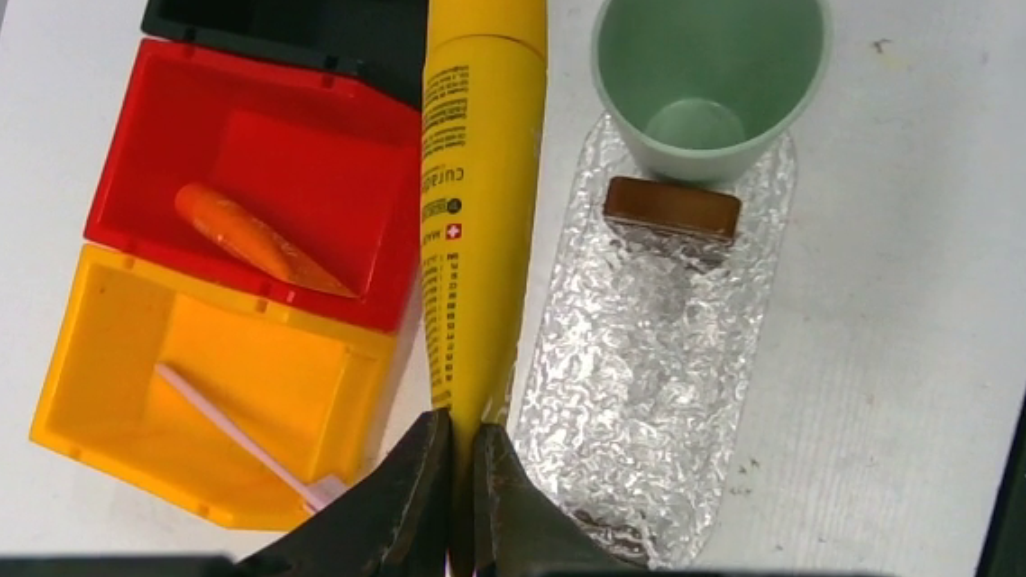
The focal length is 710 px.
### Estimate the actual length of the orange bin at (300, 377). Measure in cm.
About 18 cm.

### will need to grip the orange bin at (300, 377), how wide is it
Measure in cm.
Around 12 cm across.

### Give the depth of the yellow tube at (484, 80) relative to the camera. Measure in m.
Its depth is about 0.15 m.

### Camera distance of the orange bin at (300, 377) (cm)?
Roughly 45 cm.

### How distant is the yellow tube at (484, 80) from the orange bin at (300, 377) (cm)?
32 cm or so.

